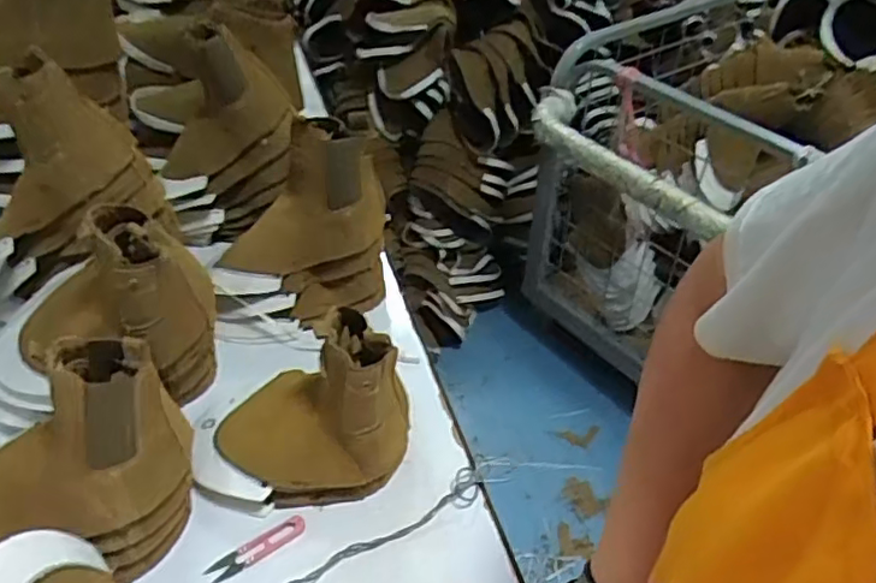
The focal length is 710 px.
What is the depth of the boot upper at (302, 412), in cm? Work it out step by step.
Edges: (198, 428), (410, 426)
Real size: about 21.8 cm
Size in pixels = sqrt((410 - 198)^2 + (428 - 426)^2) = 212 px
Distance = focal length * real size / size in pixels = 710 * 21.8 / 212 = 73.0 cm
